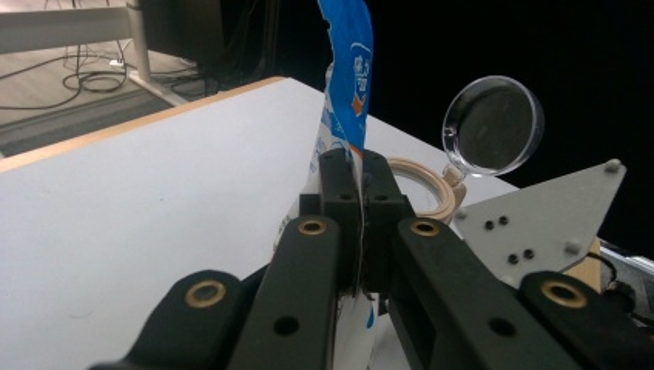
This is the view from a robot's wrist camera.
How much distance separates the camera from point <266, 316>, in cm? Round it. Roughly 5 centimetres.
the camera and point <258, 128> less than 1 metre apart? yes
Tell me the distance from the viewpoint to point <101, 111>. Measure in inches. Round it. Around 63 inches.
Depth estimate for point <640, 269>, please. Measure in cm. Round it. Maybe 141 centimetres.
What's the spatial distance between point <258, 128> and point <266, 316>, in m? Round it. 0.44 metres or so.
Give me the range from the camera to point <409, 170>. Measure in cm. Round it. It's about 30 centimetres away.
